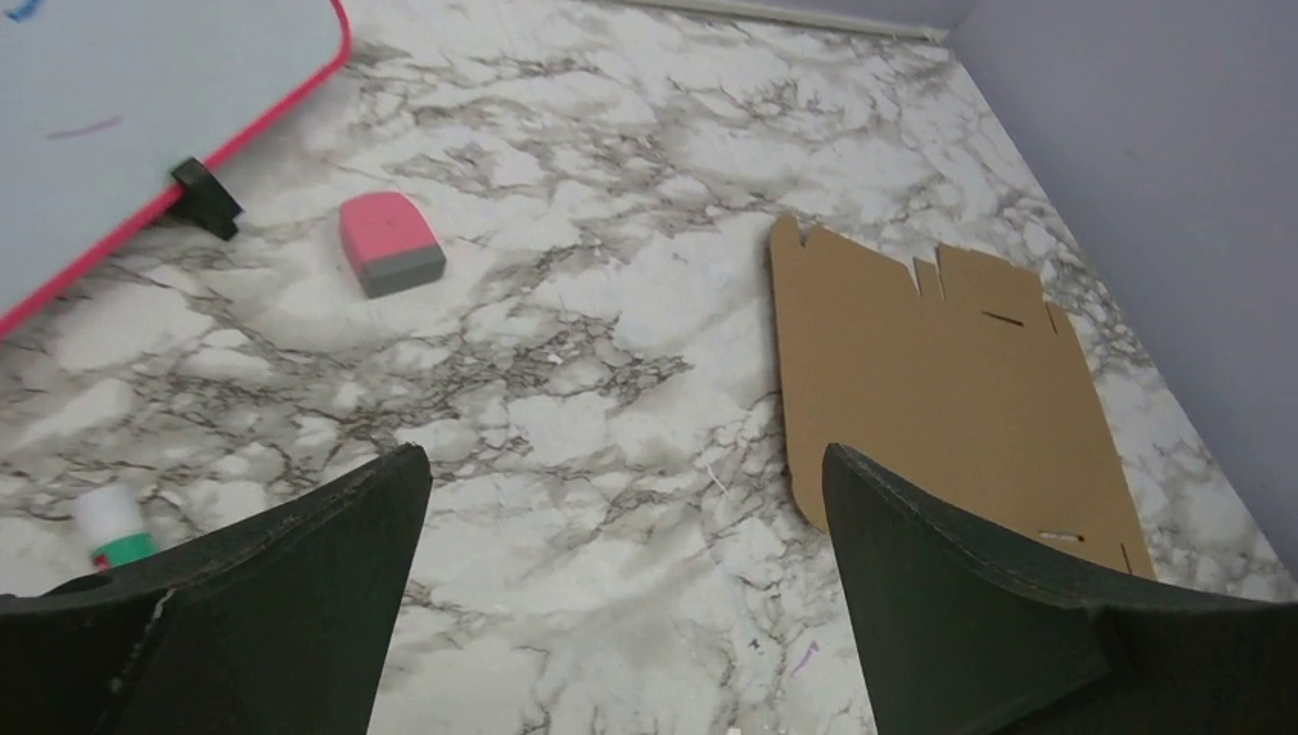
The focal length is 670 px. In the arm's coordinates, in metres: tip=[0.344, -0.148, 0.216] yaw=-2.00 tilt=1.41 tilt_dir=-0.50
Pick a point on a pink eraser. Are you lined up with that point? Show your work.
Pink eraser: pixel (389, 244)
Spot straight below the gripper: (456, 612)
Error right in the picture ≈ -0.065 m
Error up in the picture ≈ 0.175 m
Picture right, in the arm's axes = (cos(yaw), sin(yaw)) = (cos(-2.00), sin(-2.00)) = (-0.416, -0.909)
Picture up, in the arm's axes = (-sin(yaw), cos(yaw)) = (0.909, -0.416)
Move = error right · picture right + error up · picture up = -0.065 · (-0.416, -0.909) + 0.175 · (0.909, -0.416) = (0.186, -0.014) m
Target = tip + move = (0.344, -0.148) + (0.186, -0.014) = (0.530, -0.162) m
Length of the move = √(0.186² + (-0.014)²) = 0.187 m
Lined up (within 0.02 m)? 0.187 ≥ 0.02, so no
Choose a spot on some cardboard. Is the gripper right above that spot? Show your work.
Cardboard: pixel (934, 375)
Spot straight below the gripper: (456, 612)
Error right in the picture ≈ 0.343 m
Error up in the picture ≈ 0.201 m
Picture right, in the arm's axes = (cos(yaw), sin(yaw)) = (cos(-2.00), sin(-2.00)) = (-0.416, -0.909)
Picture up, in the arm's axes = (-sin(yaw), cos(yaw)) = (0.909, -0.416)
Move = error right · picture right + error up · picture up = 0.343 · (-0.416, -0.909) + 0.201 · (0.909, -0.416) = (0.040, -0.395) m
Target = tip + move = (0.344, -0.148) + (0.040, -0.395) = (0.384, -0.543) m
Length of the move = √(0.040² + (-0.395)²) = 0.397 m
Lined up (within 0.02 m)? 0.397 ≥ 0.02, so no
